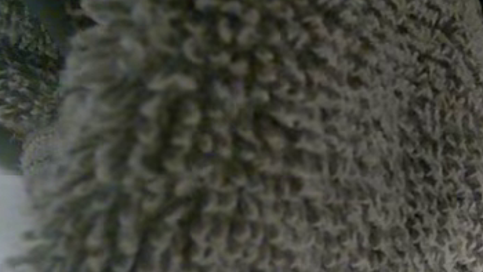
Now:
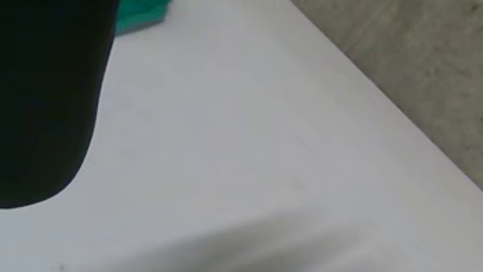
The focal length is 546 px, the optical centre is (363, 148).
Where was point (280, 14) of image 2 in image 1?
out of view
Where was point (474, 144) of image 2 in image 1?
out of view
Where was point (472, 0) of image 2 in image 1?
out of view
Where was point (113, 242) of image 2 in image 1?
out of view
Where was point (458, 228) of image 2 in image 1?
out of view
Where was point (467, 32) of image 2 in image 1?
out of view
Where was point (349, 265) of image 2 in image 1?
out of view
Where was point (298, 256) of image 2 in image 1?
out of view
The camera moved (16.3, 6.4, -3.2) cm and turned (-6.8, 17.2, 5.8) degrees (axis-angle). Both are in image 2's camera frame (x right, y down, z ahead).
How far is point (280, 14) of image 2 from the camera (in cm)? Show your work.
Same point in image 1: out of view, so can't triangulate
Estimated depth ≈ 65.5 cm
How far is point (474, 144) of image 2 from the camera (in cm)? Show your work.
Same point in image 1: out of view, so can't triangulate
Estimated depth ≈ 65.6 cm
